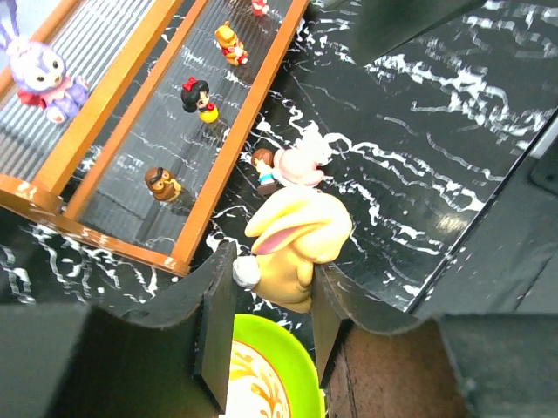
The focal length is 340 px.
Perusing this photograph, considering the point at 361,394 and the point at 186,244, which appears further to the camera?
the point at 186,244

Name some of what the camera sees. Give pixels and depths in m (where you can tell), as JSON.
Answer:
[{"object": "yellow rabbit toy", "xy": [296, 239], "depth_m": 0.110}, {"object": "pink toy", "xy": [302, 160], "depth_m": 0.347}, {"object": "small figurines", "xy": [193, 96], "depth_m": 0.379}, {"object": "green-rimmed bowl", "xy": [279, 374]}, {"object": "shelf", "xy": [240, 139], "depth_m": 0.391}]

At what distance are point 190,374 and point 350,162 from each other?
12.96 inches

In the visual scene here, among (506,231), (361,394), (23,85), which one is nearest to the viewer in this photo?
(361,394)

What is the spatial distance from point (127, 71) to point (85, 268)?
23.8cm

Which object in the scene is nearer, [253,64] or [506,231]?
[506,231]

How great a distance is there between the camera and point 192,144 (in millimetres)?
435

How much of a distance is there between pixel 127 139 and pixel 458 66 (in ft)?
1.40

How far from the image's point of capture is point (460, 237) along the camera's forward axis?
31.3 centimetres

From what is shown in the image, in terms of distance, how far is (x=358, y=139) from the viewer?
0.38 metres

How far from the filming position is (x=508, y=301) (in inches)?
11.01

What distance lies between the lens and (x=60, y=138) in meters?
0.27

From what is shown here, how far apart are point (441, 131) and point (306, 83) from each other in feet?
0.58

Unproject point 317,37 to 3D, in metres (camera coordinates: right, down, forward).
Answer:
(0.052, -0.244, 0.470)

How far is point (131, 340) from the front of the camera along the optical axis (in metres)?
0.04

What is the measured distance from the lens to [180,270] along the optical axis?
13.00 inches

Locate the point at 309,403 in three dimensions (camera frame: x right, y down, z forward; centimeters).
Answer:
(2.4, 15.4, 27.1)

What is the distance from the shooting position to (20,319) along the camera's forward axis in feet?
0.11
